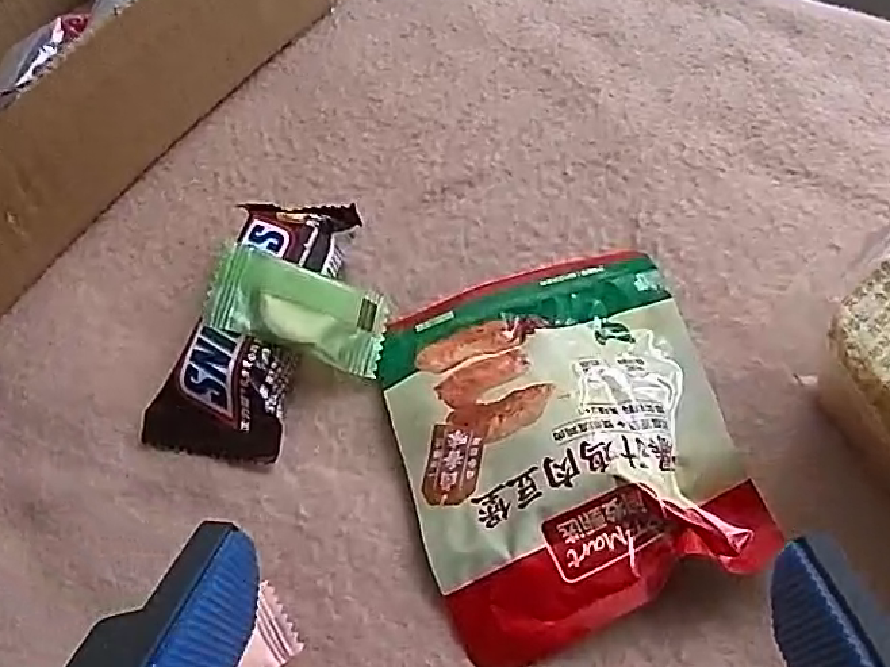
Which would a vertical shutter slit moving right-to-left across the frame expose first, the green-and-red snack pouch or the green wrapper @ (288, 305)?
The green-and-red snack pouch.
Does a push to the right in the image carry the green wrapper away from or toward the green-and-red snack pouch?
Toward.
